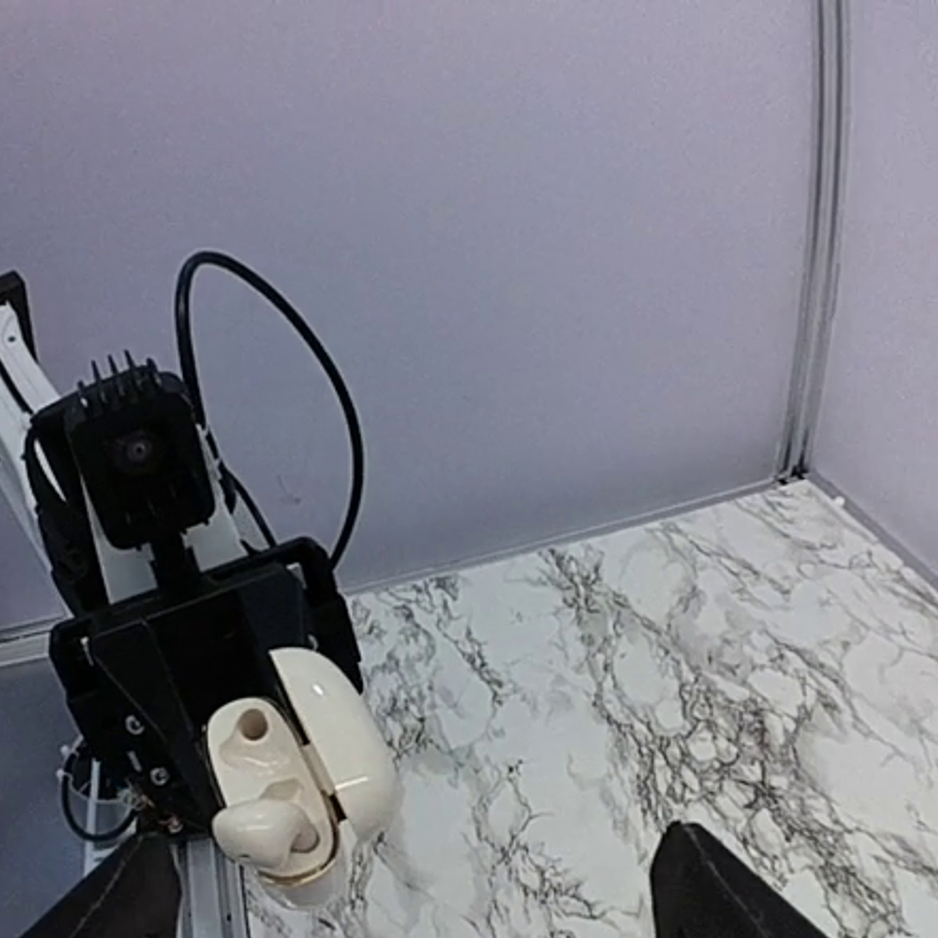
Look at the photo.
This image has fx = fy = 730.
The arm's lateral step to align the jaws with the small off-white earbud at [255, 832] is 3.3 centimetres to the left.
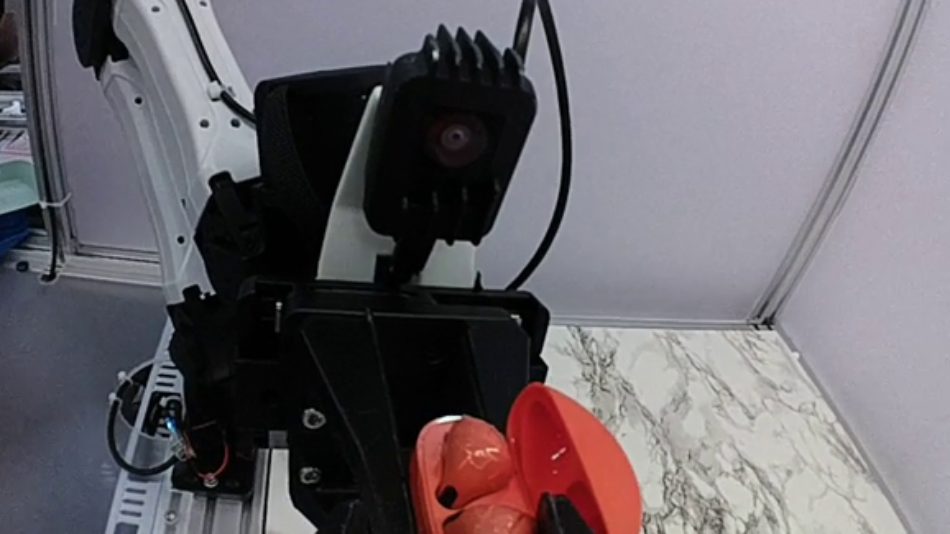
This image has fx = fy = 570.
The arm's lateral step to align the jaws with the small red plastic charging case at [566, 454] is 2.1 centimetres to the right.
